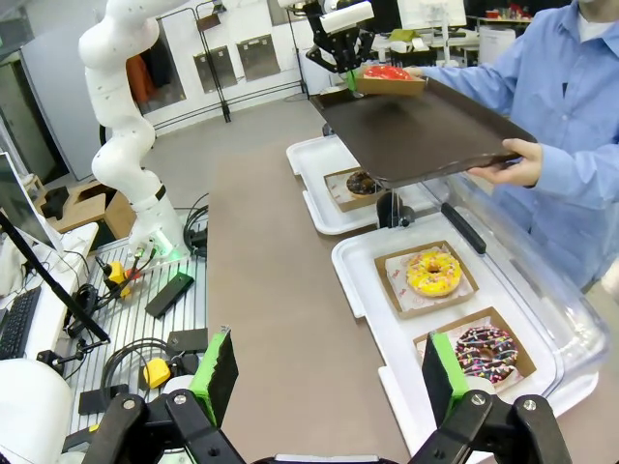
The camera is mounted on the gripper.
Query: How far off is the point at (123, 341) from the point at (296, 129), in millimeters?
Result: About 2844 mm, straight-line.
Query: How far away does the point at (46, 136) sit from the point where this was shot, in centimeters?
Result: Estimated at 381.4 cm.
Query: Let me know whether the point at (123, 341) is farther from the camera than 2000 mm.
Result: no
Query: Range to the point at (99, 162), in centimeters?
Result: 78.9 cm.
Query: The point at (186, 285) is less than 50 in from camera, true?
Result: yes
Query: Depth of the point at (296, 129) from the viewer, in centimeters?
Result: It's 327.7 cm away.
